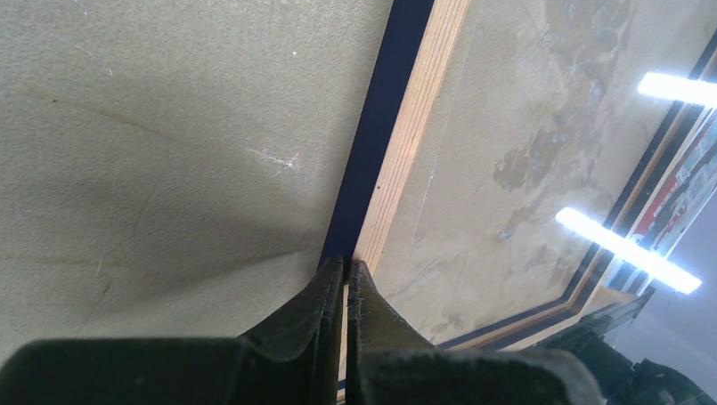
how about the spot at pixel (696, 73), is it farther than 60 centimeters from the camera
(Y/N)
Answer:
N.
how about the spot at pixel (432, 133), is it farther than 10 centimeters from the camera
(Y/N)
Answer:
Y.
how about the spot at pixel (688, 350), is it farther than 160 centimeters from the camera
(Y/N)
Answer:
N.
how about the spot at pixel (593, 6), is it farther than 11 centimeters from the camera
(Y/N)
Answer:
Y.
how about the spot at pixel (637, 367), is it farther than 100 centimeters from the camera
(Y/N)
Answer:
N.
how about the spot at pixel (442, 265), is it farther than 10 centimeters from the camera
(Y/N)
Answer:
Y.
